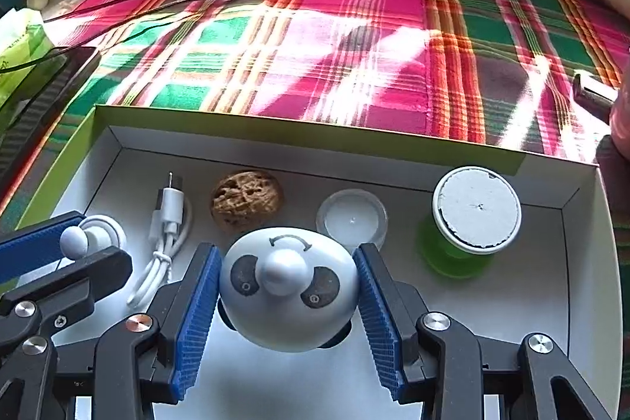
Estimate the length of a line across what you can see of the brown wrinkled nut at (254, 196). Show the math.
Real size: about 2.9 cm
Endpoints: (210, 211), (281, 188)
Size in pixels = sqrt((281 - 210)^2 + (211 - 188)^2) = 75 px
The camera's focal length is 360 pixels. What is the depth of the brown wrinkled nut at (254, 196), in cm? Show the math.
Distance = focal length * real size / size in pixels = 360 * 2.9 / 75 = 13.9 cm
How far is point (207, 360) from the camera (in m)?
0.122
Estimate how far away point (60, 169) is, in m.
0.151
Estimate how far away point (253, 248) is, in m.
0.111
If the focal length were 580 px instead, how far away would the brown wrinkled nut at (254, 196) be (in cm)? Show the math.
Distance = focal length * real size / size in pixels = 580 * 2.9 / 75 = 22.4 cm
